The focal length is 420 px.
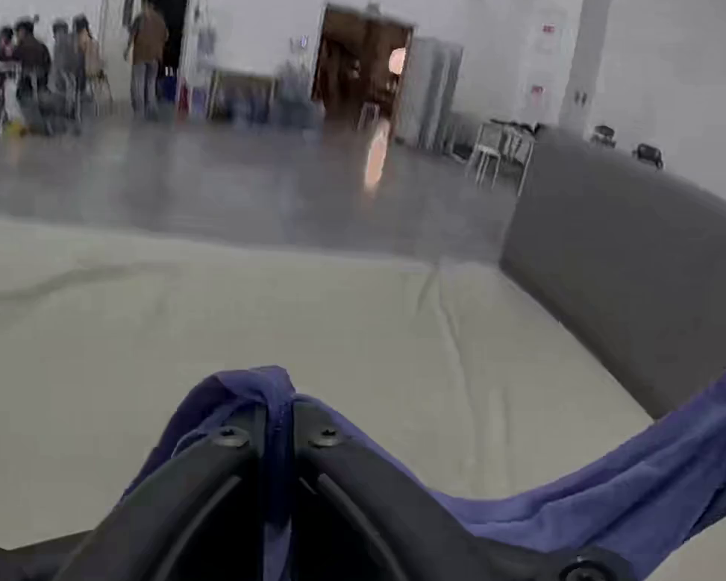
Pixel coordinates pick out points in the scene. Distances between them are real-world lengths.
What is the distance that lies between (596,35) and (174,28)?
7.25 meters

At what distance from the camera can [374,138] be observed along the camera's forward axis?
6.73 metres

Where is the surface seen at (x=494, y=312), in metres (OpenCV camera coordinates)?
(0.377, 0.068, 1.198)

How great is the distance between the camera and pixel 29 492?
0.41 meters

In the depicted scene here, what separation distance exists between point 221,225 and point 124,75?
15.913ft

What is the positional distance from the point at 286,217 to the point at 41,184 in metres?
1.83

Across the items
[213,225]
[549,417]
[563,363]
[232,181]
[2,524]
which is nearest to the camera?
[2,524]

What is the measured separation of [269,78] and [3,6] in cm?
457.3

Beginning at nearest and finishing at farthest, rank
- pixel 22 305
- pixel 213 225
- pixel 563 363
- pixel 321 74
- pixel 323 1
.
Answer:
pixel 22 305 < pixel 563 363 < pixel 213 225 < pixel 323 1 < pixel 321 74

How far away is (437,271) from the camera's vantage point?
135.7cm

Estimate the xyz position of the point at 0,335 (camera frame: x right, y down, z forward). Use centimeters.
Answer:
(-66.0, 11.4, 59.3)

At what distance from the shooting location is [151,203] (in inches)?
99.83

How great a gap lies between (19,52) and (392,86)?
6.27 metres

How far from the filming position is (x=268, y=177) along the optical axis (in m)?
3.67

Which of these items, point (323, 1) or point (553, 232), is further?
point (323, 1)

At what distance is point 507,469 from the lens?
70.0 centimetres

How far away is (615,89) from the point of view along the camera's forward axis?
615.3 centimetres

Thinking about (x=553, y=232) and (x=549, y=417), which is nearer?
(x=549, y=417)

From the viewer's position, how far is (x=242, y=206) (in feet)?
9.57

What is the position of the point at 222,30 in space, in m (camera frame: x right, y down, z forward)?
(-2.017, -3.936, 5.351)

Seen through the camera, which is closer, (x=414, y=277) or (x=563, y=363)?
(x=563, y=363)

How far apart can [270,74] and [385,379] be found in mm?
6398

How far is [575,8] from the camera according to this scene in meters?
5.78
